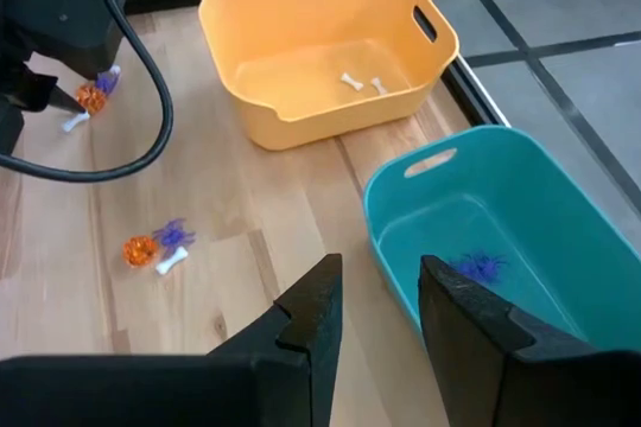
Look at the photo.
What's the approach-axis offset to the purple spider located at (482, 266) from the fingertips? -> About 18.2 cm.
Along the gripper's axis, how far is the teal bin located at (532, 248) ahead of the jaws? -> 18.7 cm from the fingertips.
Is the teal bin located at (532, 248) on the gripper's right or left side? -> Right, no doubt.
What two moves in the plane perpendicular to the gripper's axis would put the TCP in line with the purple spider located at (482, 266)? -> Go 9.7 cm to the right and 9.5 cm down.
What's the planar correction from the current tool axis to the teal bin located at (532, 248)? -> The in-plane displacement from the gripper axis to the teal bin located at (532, 248) amounts to 13.8 cm to the right and 8.2 cm down.
